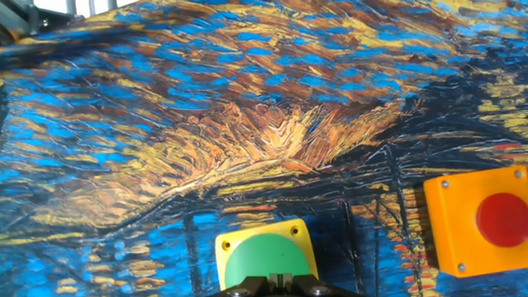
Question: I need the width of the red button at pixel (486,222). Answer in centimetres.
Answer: 3.9 centimetres

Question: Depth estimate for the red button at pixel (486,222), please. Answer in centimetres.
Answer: 30.3 centimetres

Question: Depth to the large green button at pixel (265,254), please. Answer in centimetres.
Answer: 29.6 centimetres

